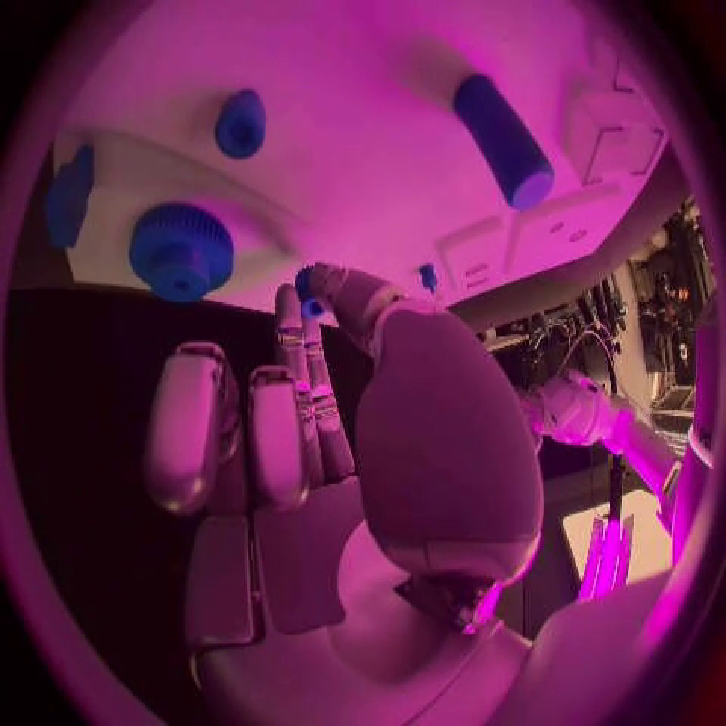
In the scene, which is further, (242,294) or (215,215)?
(242,294)

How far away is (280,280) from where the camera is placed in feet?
0.497

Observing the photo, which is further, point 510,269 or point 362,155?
point 510,269

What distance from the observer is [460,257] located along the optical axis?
15.5cm

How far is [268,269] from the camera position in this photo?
5.36 inches

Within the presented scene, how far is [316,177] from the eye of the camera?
7.9 centimetres

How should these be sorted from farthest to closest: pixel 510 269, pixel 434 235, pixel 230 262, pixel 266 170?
pixel 510 269 → pixel 434 235 → pixel 230 262 → pixel 266 170

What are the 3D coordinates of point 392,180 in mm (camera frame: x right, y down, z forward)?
(17, -73, 87)

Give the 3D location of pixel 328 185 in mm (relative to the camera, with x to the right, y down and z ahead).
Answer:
(-14, -68, 84)

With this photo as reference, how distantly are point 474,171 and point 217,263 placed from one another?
0.473ft

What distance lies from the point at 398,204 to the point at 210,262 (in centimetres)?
10.7

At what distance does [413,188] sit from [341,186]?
0.039m

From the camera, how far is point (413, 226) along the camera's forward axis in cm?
12.3

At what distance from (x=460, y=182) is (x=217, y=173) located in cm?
12.2

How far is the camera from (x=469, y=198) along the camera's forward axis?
0.101 meters

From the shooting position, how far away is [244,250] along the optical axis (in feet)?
0.359

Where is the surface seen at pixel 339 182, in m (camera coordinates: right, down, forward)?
(-0.009, -0.069, 0.084)

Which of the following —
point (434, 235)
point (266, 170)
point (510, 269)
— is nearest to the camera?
point (266, 170)

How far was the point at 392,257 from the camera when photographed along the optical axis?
15.7cm

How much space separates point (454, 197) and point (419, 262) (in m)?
0.069

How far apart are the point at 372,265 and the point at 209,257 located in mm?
120

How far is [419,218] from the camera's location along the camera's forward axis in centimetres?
11.6

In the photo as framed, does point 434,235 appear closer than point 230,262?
No
